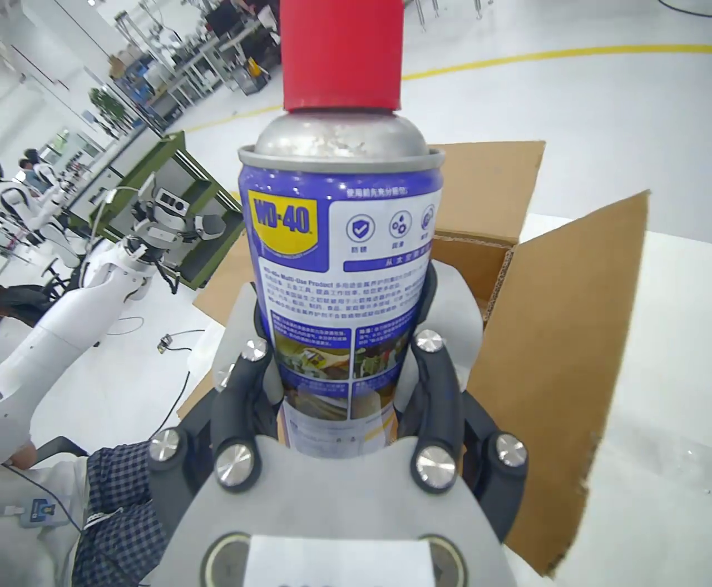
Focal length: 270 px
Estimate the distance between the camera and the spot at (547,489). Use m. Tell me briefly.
0.128 metres.
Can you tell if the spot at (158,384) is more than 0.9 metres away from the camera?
Yes
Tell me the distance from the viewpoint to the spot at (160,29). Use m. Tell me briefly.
Around 4.123 metres.
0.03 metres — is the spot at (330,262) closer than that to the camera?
No
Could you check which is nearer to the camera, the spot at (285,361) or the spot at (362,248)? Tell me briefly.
Should be the spot at (362,248).
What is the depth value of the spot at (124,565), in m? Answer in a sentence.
The camera is 0.557 metres from the spot at (124,565).
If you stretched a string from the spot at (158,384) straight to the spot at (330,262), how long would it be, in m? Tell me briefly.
About 2.016 metres apart.
